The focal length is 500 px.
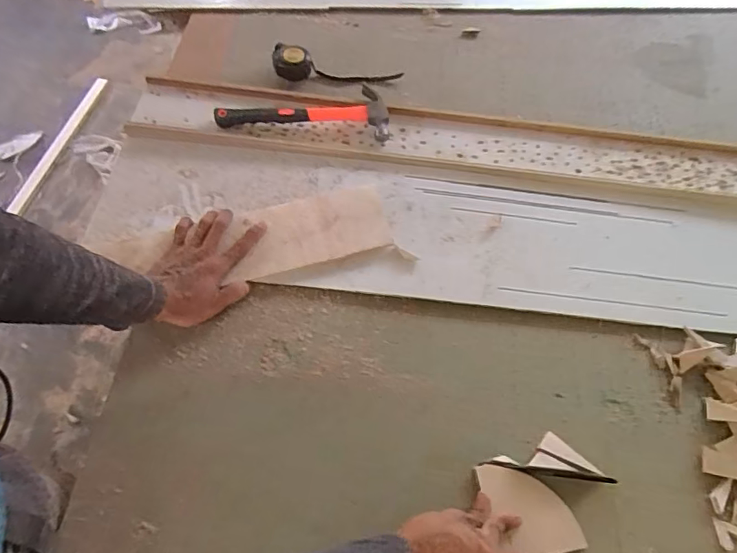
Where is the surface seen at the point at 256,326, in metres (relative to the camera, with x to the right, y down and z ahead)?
(-0.143, 0.064, 0.645)

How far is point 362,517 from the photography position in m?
0.535

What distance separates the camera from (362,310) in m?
0.661

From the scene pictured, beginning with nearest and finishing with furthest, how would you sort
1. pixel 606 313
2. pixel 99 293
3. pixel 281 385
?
pixel 99 293, pixel 281 385, pixel 606 313

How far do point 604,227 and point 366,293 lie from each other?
363 millimetres

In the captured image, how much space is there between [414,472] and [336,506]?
94 millimetres

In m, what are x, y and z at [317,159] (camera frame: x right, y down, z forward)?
(-0.078, -0.177, 0.755)

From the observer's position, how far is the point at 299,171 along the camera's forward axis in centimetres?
75.2

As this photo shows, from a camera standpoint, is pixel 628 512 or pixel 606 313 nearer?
pixel 628 512

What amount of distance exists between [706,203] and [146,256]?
2.662 feet

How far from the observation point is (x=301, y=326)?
2.114ft

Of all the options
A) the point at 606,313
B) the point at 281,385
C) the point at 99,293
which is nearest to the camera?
the point at 99,293

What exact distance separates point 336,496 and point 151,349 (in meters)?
0.286

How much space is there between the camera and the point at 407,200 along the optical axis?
733 millimetres

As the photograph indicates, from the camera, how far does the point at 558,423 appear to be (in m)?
0.599

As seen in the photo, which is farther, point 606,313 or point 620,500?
point 606,313

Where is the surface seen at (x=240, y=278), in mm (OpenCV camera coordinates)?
(-167, 2, 655)

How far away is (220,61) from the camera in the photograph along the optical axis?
38.19 inches

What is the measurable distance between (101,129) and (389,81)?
1.342 meters

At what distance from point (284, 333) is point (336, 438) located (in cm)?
14.9

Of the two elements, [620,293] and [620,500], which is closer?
[620,500]

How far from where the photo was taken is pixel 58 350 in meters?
1.378

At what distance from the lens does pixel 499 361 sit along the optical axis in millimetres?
640
